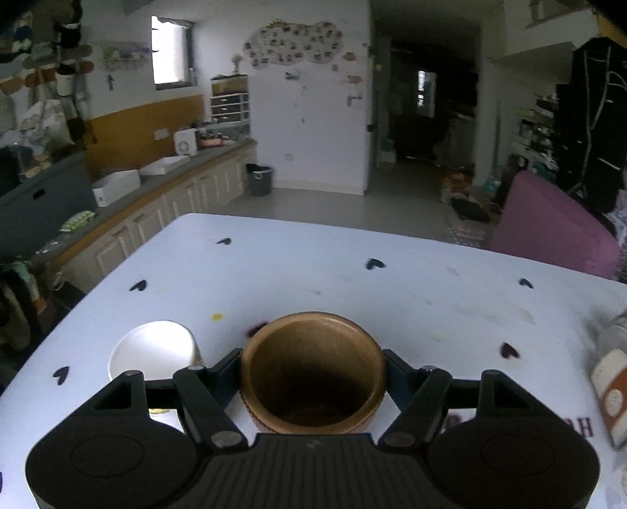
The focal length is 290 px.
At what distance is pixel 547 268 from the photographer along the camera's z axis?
0.414 meters

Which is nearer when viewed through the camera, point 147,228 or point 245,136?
point 147,228

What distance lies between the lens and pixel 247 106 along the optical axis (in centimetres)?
236.9

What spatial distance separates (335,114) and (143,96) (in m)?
1.681

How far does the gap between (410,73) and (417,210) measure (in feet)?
8.237

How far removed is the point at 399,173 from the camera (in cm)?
332.2

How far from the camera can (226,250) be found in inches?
17.92

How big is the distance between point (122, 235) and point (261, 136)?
1.792 meters

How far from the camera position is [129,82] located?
1.505 metres

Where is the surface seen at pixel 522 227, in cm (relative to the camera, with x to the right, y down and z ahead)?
(86.8, -24.3, 96.6)

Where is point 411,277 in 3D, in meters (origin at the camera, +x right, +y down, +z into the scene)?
(0.138, -0.012, 0.395)

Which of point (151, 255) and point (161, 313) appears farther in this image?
point (151, 255)

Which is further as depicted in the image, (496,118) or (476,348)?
(496,118)

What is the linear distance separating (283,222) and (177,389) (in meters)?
0.468

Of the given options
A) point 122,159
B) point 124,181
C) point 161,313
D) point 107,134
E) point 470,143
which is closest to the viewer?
point 161,313

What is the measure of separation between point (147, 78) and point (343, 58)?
1.666 meters

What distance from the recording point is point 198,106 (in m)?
2.371

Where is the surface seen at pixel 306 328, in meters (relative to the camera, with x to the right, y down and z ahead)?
(-0.004, 0.023, 0.157)

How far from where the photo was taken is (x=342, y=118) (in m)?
2.297

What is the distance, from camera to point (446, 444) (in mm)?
54

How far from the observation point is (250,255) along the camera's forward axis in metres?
0.443

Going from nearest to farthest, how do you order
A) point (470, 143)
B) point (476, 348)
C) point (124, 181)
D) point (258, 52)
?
point (476, 348), point (124, 181), point (258, 52), point (470, 143)

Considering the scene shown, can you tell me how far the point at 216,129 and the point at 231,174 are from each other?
54.4 cm
